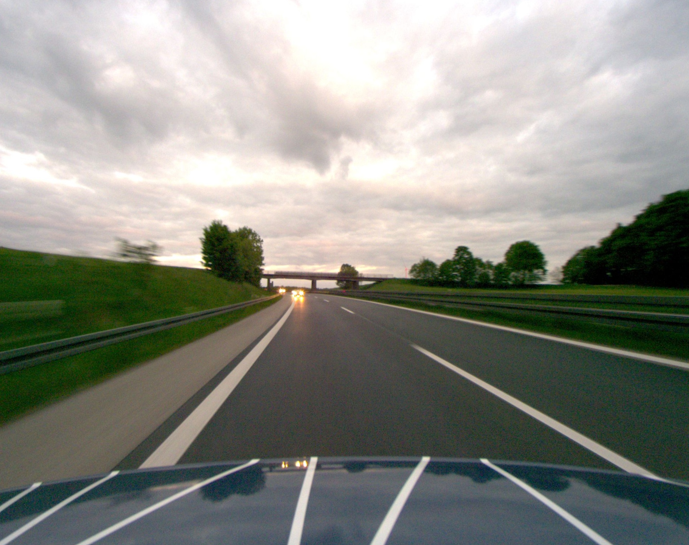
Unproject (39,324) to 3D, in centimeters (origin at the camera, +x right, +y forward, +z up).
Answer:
(-837, 827, -140)

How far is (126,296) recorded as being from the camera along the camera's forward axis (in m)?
13.8

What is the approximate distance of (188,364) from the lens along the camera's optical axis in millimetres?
7154

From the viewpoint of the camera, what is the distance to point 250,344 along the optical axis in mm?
9786

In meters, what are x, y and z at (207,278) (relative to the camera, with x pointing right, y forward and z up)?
(-14.03, 32.55, -0.56)

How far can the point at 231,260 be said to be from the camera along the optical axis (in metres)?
44.4

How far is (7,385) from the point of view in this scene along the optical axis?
3.93m

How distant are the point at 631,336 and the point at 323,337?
7839 mm

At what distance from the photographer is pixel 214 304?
76.6ft

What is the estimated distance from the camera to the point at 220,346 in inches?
374

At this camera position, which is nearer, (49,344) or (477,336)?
(49,344)

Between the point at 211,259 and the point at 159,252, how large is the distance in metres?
26.8

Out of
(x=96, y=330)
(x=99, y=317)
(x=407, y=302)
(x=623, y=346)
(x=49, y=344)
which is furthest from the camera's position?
(x=407, y=302)

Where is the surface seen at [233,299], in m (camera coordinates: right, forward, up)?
(-10.52, 30.14, -2.55)

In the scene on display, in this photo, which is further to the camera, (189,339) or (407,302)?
(407,302)

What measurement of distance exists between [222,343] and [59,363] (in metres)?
5.15

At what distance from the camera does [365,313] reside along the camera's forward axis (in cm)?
2055

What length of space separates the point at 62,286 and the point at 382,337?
457 inches

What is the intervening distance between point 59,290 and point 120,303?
2.16m

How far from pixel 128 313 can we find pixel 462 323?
45.2 ft

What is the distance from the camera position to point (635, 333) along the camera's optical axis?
7.96m

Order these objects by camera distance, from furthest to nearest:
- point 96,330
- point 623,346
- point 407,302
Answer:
1. point 407,302
2. point 96,330
3. point 623,346

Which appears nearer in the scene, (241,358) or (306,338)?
(241,358)
